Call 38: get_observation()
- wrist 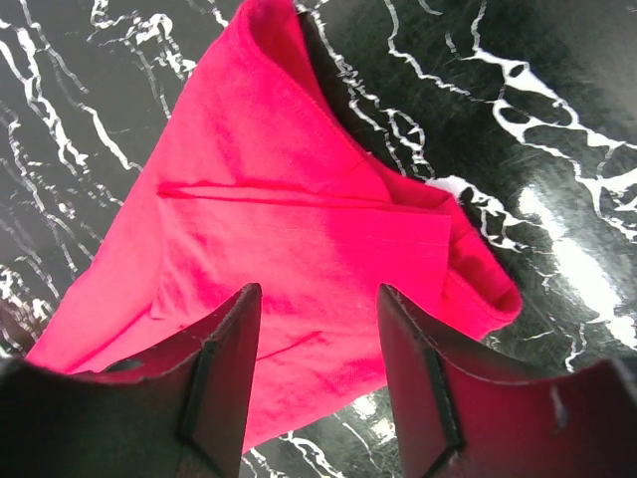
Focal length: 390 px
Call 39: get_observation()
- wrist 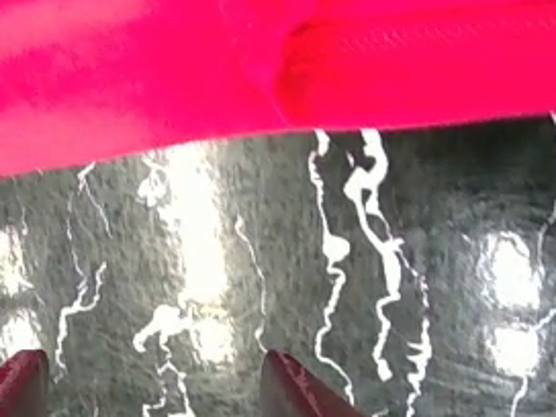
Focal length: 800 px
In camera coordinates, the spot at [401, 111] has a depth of 7.7 in.
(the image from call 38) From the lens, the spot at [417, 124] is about 8.0 in away.
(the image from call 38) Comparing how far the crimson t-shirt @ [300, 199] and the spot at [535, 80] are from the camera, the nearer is the spot at [535, 80].
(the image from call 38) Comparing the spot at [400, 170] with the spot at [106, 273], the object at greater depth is the spot at [106, 273].
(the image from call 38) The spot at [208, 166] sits 9.7 in from the camera.
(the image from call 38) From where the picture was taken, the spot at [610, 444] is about 1.4 in away.
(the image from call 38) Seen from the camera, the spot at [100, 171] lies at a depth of 12.1 in.
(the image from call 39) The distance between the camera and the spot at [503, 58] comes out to 7.5 in.
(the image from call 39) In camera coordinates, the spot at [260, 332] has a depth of 9.1 in.
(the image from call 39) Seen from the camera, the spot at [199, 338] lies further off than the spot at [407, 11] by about 1.8 in.
